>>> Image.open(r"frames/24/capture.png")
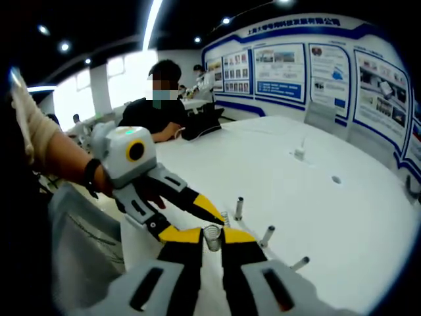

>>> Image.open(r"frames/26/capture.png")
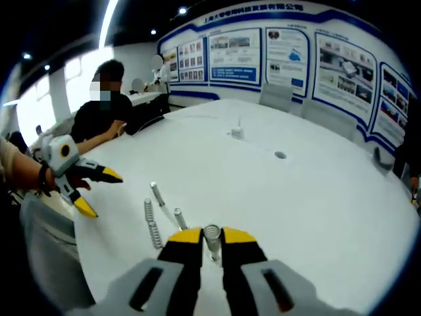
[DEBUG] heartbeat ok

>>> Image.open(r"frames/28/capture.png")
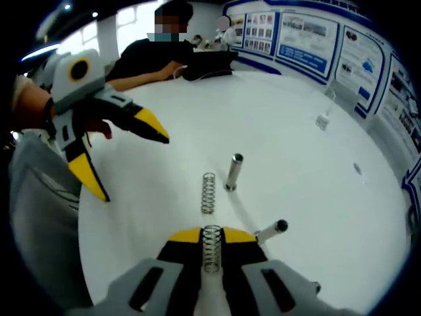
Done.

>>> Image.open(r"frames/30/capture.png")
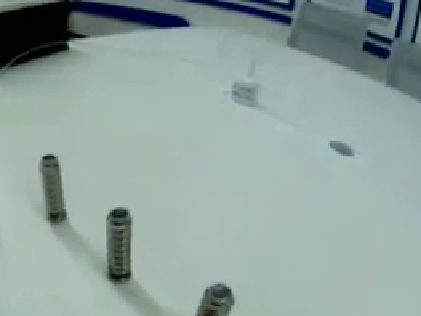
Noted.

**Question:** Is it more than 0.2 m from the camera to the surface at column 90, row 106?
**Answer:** Yep

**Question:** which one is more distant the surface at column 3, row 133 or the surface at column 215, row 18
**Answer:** The surface at column 215, row 18

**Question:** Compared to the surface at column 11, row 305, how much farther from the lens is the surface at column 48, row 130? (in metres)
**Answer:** Around 0.2 m

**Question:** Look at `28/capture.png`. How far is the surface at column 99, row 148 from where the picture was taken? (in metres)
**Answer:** Around 0.2 m

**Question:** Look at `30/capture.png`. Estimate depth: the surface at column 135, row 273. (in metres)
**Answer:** Around 0.2 m

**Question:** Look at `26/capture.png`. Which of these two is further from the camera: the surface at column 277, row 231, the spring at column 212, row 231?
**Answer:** The surface at column 277, row 231

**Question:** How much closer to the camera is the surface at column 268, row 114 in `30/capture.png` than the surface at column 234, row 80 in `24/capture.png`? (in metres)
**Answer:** 2.5 m

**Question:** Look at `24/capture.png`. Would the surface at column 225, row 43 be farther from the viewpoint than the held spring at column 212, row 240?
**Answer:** Yep

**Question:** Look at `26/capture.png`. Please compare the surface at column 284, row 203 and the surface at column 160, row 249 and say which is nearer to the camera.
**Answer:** The surface at column 160, row 249

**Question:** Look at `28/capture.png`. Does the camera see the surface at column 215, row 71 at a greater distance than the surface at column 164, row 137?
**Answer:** Yep

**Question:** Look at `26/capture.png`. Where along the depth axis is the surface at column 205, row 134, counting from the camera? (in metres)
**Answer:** Around 0.5 m

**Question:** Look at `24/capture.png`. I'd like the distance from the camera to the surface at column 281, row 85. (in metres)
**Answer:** Around 2.0 m

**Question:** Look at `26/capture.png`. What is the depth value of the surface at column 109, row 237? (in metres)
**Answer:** Around 0.2 m

